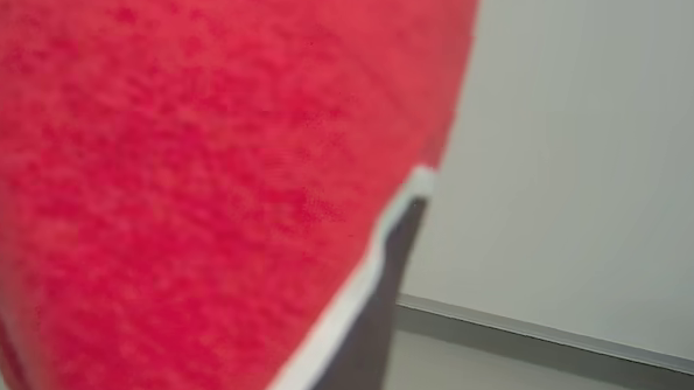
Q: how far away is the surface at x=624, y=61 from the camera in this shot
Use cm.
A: 57.7
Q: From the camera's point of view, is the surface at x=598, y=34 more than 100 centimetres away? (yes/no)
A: No
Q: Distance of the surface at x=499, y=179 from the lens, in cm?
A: 65.6
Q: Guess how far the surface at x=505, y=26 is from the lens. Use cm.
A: 58.5
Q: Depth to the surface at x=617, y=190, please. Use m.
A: 0.634
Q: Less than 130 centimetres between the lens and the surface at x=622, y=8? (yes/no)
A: Yes
